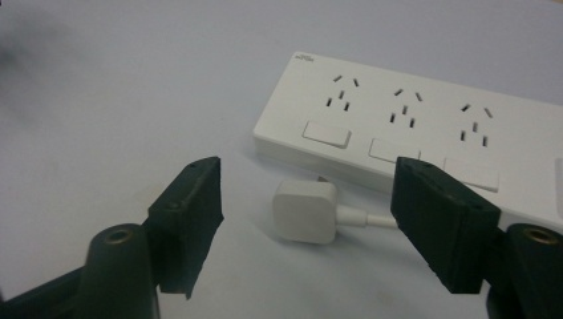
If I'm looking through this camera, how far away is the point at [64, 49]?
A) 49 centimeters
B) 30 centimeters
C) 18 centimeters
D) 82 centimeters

B

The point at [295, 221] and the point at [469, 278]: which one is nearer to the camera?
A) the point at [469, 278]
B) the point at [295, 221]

A

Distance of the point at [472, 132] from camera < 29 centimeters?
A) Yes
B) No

A

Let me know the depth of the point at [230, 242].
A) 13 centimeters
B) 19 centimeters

B

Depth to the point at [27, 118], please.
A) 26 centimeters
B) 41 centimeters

A

